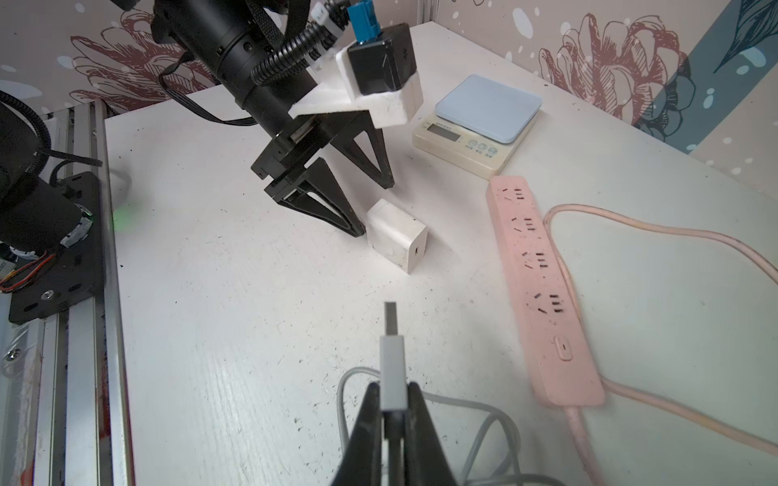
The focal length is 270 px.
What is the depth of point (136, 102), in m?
0.516
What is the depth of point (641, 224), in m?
0.320
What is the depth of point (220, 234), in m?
0.322
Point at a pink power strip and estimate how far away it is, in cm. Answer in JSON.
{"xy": [560, 363], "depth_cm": 21.5}
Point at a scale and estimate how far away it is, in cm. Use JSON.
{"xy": [479, 124], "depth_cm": 38.4}
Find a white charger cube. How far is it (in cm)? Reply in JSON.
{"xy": [395, 230], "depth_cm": 25.7}
